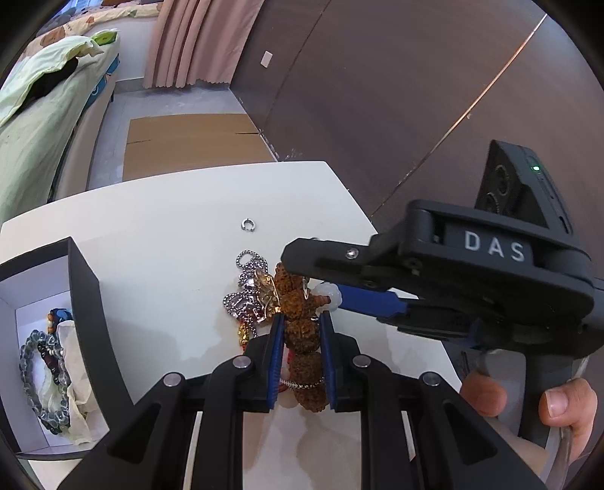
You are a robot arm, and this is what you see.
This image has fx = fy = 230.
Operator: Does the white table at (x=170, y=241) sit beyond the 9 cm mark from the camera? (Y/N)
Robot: Y
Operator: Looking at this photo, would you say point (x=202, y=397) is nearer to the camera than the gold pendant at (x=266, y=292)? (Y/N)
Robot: Y
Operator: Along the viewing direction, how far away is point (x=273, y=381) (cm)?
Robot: approximately 7.3 cm
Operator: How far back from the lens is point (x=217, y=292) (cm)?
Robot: approximately 16.7 cm
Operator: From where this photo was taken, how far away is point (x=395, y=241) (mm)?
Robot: approximately 70 mm
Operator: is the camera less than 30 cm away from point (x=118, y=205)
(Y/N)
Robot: Y
